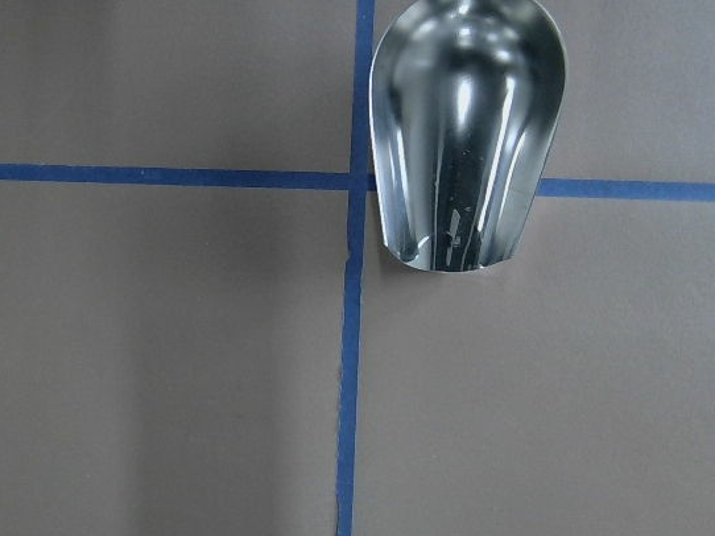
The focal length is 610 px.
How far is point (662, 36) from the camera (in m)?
0.338
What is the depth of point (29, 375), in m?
0.367
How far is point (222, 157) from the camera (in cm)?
35.8
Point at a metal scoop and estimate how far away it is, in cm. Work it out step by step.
Pixel: (467, 81)
Edge pixels: (370, 104), (559, 104)
Size in pixels = 559 - 370 = 189 px
Real size ~ 9.4 cm
Depth = focal length * real size / size in pixels = 610 * 9.4 / 189 = 30.3 cm
